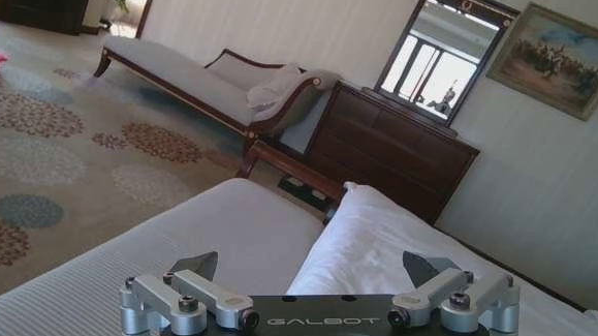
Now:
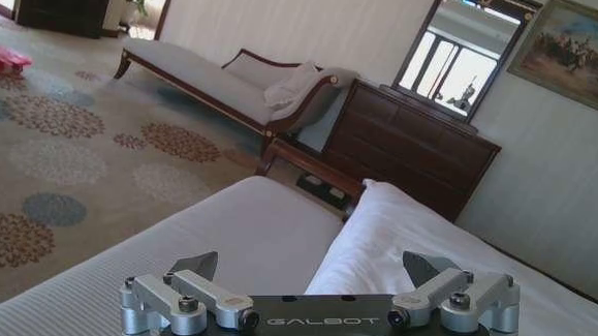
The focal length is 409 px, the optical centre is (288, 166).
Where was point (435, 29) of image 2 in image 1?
[417, 33]
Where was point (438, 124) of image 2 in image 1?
[419, 127]
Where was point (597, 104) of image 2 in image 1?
[571, 110]
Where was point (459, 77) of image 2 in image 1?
[440, 80]
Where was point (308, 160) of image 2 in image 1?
[289, 162]
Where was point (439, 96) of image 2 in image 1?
[420, 99]
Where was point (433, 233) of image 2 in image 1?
[412, 236]
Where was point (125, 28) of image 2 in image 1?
[106, 25]
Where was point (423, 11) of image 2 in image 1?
[406, 15]
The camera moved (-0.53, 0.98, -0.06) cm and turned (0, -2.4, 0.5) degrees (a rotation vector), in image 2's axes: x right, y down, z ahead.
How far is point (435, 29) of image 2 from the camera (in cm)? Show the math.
In image 1: (417, 33)
Lens distortion: small
Corrected for the turn = (417, 33) rotated by (0, 2.4, -0.5) degrees = (435, 30)
Shift in y = 30 - 29 = 1 px, too small to triangulate
Depth: about 321.3 cm
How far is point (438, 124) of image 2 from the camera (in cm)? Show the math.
In image 1: (419, 127)
Lens distortion: small
Corrected for the turn = (419, 127) rotated by (0, 2.4, -0.5) degrees = (438, 125)
Shift in y = 125 - 124 = 1 px, too small to triangulate
Depth: about 294.0 cm
